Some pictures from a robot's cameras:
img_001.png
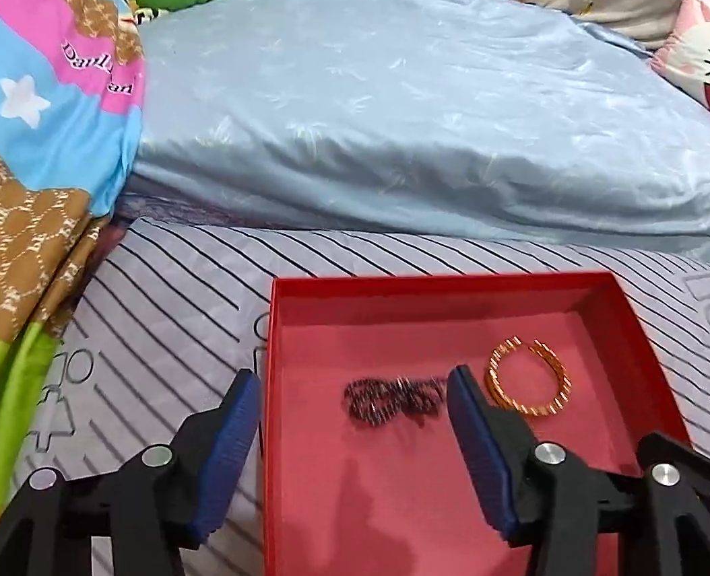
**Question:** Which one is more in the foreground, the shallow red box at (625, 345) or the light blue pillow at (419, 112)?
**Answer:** the shallow red box

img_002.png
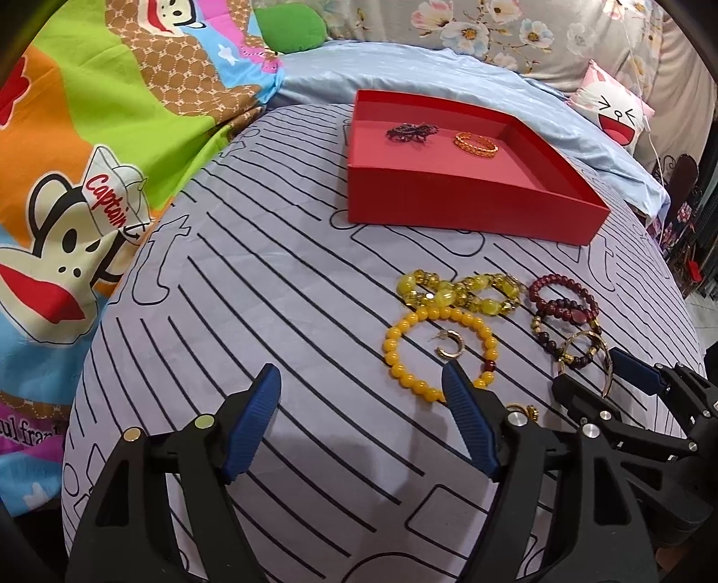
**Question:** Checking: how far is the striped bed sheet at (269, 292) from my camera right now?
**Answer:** 164 mm

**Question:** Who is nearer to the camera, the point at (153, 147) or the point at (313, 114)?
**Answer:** the point at (153, 147)

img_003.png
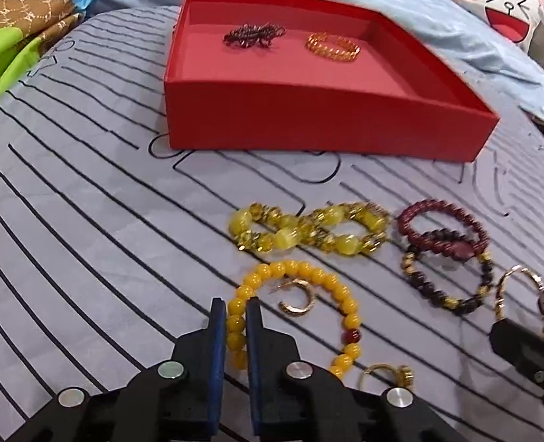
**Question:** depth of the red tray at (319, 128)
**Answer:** 187 mm

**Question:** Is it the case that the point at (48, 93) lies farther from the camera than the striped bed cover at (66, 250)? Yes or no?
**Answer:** yes

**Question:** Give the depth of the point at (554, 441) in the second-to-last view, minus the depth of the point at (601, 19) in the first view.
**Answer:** -766 mm

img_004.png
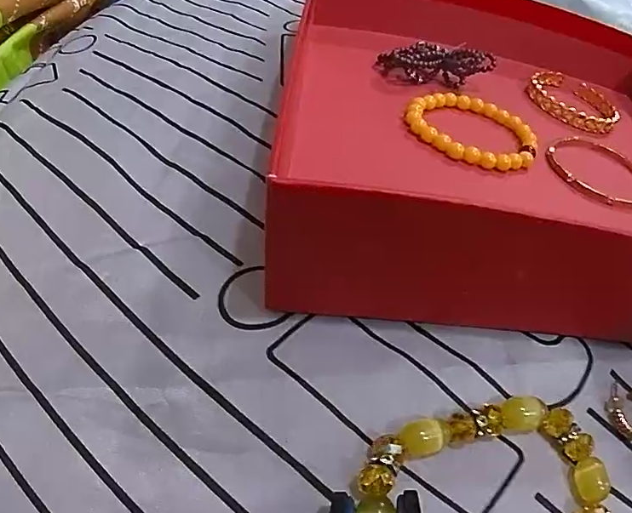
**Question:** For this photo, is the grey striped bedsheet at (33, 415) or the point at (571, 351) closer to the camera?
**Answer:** the grey striped bedsheet at (33, 415)

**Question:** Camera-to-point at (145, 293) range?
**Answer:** 155 mm

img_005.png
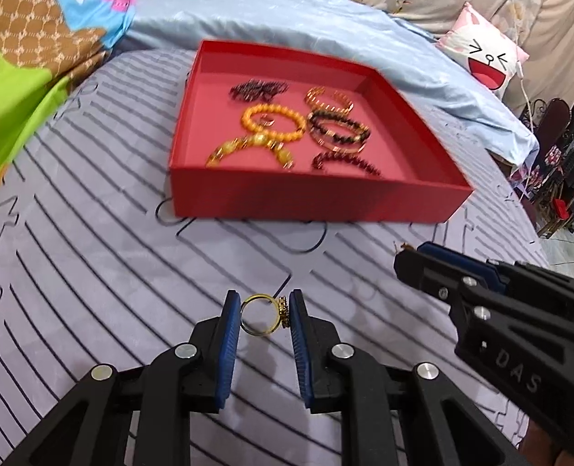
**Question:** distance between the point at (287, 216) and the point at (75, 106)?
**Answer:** 264 mm

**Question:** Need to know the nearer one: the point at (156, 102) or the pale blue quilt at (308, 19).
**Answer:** the point at (156, 102)

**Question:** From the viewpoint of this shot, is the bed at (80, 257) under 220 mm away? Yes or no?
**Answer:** yes

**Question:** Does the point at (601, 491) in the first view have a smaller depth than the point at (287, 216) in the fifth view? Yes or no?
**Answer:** yes

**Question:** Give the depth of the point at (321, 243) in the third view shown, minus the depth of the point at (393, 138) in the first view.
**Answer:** -201 mm

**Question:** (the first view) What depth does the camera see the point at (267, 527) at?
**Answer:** 150 mm

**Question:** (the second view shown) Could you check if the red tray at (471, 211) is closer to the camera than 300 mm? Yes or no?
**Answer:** yes

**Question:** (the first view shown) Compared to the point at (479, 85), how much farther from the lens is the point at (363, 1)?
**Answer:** 244 mm

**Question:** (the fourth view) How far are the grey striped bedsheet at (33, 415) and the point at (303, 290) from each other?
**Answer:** 83 mm

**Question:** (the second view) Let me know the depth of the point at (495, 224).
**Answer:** 192 mm

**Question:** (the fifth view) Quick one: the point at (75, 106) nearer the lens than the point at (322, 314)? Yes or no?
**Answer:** no

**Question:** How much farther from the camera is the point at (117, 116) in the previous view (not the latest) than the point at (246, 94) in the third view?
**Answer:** 63 mm

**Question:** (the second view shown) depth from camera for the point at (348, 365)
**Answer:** 141 mm

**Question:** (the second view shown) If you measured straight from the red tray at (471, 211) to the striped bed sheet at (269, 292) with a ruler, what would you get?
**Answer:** 150 mm

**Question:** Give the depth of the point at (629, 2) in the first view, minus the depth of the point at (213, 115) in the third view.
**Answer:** 584 mm

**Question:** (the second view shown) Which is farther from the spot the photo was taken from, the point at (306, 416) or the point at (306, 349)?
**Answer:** the point at (306, 349)

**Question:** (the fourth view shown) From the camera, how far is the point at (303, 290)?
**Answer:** 144 mm

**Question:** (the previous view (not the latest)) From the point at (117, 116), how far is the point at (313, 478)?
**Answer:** 182 mm

